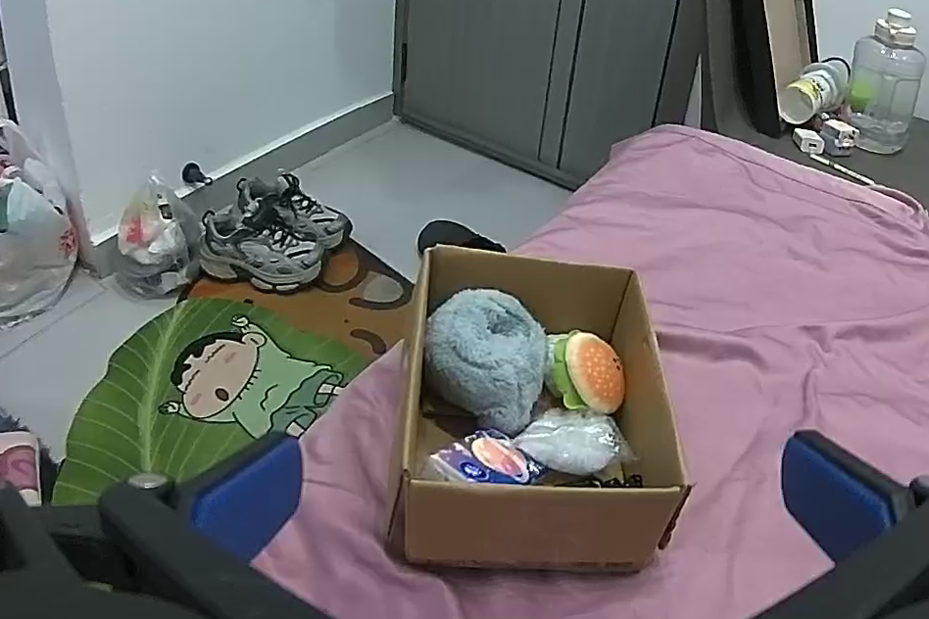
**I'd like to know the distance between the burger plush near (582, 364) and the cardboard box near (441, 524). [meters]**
0.16 m

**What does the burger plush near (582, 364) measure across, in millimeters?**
53 mm

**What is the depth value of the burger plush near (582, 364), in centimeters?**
50 cm

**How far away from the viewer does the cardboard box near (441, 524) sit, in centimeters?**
38 cm

